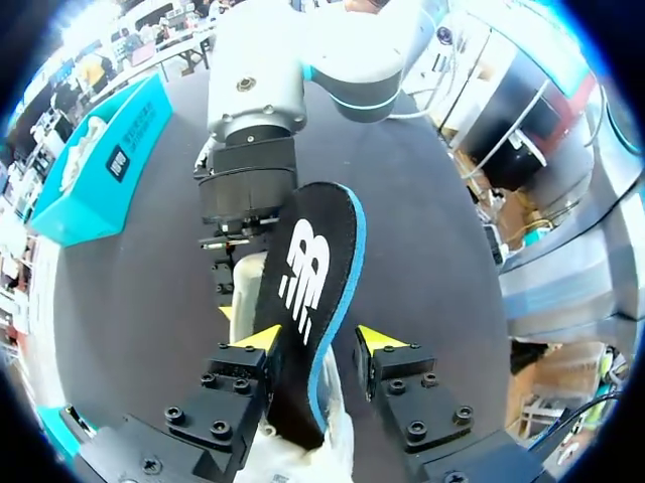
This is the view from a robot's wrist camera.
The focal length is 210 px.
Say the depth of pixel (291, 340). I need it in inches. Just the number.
4.0
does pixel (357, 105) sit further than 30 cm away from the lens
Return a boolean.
false
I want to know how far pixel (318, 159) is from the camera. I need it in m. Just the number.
0.325
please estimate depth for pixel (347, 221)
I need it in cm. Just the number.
8.6
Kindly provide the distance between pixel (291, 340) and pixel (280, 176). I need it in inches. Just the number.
3.6
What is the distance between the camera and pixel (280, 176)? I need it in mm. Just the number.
119
